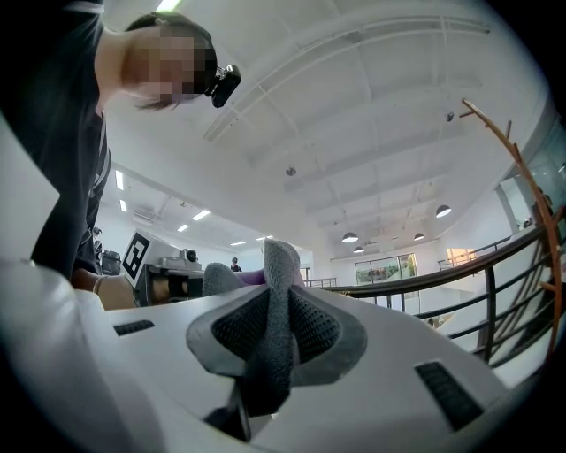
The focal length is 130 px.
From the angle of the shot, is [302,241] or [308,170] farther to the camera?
[302,241]

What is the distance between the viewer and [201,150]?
2.06m

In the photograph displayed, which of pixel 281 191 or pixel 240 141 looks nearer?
pixel 240 141

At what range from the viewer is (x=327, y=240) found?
7.00 metres

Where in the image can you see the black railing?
(491, 301)

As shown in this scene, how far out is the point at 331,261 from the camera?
7.07 m

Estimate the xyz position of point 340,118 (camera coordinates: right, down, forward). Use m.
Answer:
(1.165, -1.962, 2.037)

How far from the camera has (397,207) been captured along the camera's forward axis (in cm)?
429.4

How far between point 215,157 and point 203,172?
42.4 cm

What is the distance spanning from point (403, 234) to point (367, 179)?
4.45 m

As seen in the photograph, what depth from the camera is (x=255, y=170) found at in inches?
125.23

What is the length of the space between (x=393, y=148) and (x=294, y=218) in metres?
3.51

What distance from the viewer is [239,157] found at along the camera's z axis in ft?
9.16

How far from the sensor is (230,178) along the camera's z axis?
2589 mm

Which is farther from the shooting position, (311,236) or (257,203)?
(311,236)

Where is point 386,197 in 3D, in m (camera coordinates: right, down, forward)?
(3.897, -0.865, 4.064)

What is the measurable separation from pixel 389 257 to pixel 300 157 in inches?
271.58

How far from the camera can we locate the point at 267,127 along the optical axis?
2.29 metres
